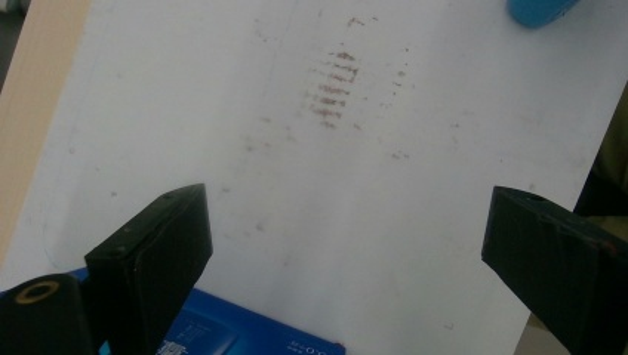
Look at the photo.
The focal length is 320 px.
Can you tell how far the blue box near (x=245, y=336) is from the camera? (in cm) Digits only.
27.2
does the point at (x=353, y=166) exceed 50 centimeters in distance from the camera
no
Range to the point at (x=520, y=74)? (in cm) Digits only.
28.8
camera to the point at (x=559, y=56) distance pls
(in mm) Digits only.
285
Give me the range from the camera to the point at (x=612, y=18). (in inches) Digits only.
11.1
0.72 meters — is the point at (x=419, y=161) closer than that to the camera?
yes
